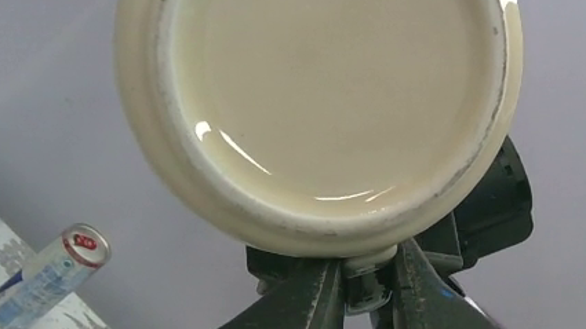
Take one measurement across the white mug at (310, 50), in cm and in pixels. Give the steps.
Real size ≈ 7.5 cm
Edge pixels: (116, 50), (521, 50)
Size in the image = 521 - 116 = 405 px
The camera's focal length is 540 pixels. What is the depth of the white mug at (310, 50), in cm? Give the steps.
Depth = focal length · real size / size in the image = 540 · 7.5 / 405 = 10.0 cm
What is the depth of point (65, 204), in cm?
69.1
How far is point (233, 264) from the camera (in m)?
0.715
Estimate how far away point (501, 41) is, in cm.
10.0
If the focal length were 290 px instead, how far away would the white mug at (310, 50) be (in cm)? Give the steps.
Depth = focal length · real size / size in the image = 290 · 7.5 / 405 = 5.4 cm
